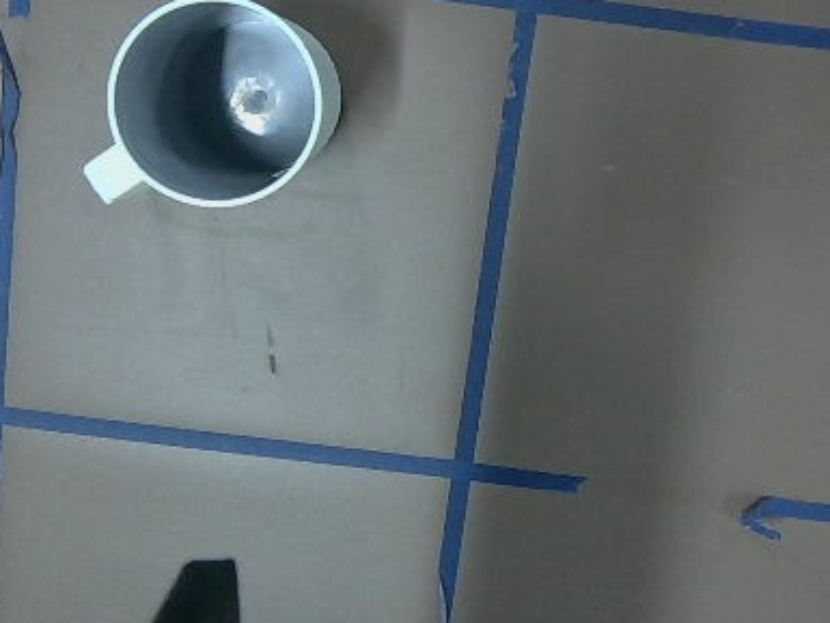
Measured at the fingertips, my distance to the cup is 366 millimeters.
